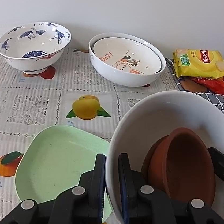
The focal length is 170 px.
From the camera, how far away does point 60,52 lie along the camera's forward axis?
12.75 inches

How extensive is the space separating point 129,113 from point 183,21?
1.659 feet

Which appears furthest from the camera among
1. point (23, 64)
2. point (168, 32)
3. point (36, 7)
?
point (168, 32)

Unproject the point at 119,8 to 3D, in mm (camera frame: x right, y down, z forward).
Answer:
(20, -293, 401)

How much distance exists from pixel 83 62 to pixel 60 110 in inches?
6.92

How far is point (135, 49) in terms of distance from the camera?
1.494ft

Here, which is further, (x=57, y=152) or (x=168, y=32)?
(x=168, y=32)

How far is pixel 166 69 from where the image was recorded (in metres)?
0.50

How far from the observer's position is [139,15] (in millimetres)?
423

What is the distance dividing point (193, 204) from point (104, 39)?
43.8 centimetres

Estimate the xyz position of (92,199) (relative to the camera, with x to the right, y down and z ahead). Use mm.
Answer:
(-10, 43, 73)

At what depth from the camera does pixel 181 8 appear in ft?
1.34

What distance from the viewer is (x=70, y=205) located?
64mm

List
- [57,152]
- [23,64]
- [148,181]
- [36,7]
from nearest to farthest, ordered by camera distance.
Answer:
1. [148,181]
2. [57,152]
3. [23,64]
4. [36,7]

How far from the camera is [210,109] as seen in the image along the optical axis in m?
0.13

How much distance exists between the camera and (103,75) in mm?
361

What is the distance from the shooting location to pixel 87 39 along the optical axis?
0.46 m

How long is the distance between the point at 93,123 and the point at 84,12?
0.31 metres

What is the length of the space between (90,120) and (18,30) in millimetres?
310

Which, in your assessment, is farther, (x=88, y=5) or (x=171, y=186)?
(x=88, y=5)

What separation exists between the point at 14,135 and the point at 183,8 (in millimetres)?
563

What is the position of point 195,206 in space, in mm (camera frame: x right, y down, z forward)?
(40, 45, 62)
